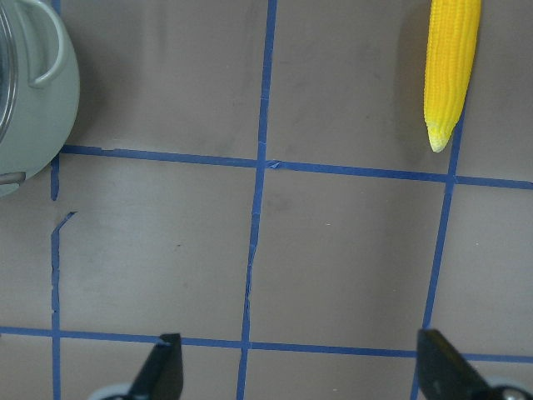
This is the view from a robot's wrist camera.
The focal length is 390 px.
- If a wipe transition reveals the image starting from the left edge, is the gripper revealed before or after the corn?
= before
- Are both of these false from the camera's view: 'the corn is right of the gripper' and 'the gripper is left of the corn'?
= no
